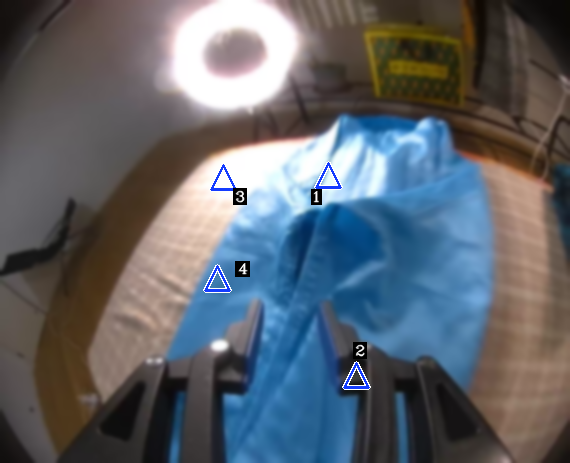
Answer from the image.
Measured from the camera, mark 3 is 41.6 centimetres away.
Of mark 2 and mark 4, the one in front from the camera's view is mark 2.
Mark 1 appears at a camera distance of 27.9 centimetres.
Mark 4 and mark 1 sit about 19.4 centimetres from each other.
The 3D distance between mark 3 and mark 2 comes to 42.5 centimetres.
